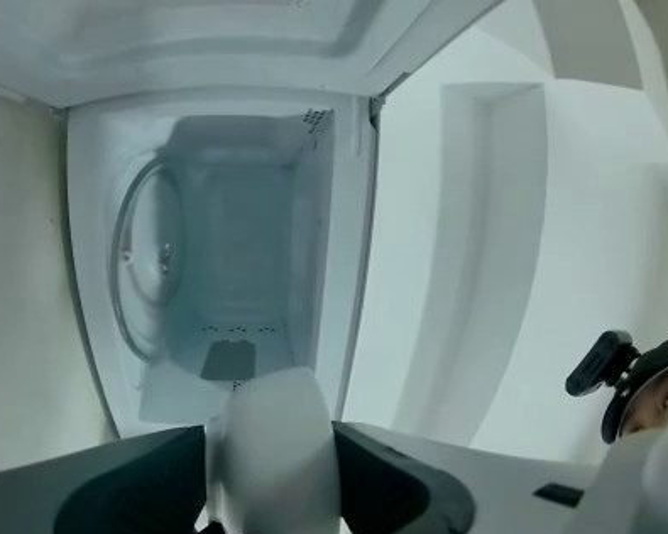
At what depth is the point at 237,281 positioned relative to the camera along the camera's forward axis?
419 mm

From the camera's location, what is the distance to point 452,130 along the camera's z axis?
1.750 feet

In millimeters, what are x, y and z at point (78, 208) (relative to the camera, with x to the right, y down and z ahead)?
(-185, -51, 130)

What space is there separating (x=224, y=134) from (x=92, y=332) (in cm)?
26.1

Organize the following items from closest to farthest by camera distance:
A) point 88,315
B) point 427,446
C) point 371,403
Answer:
point 427,446 < point 88,315 < point 371,403

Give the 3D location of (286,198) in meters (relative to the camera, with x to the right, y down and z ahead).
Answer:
(-0.076, -0.116, 0.417)

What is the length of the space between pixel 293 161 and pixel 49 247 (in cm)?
31.8

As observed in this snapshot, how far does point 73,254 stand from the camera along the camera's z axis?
0.437 ft

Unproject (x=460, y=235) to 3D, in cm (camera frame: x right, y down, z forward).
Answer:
(29.4, -7.5, 58.9)

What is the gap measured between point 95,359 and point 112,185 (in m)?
0.153

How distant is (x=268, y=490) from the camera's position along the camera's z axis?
0.074 metres

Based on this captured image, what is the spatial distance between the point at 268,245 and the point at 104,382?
0.320 meters

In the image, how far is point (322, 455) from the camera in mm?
89

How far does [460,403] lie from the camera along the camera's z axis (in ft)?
2.041

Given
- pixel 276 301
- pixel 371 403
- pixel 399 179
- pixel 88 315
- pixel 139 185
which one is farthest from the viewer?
pixel 371 403

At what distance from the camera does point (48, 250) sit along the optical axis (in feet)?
0.388

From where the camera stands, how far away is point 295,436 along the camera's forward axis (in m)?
0.089

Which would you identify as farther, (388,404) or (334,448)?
(388,404)

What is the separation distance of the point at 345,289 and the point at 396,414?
0.625 meters

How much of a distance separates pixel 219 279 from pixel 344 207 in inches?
12.08

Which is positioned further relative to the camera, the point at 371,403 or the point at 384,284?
the point at 371,403

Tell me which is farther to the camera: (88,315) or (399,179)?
(399,179)

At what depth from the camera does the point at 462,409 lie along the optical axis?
611 mm
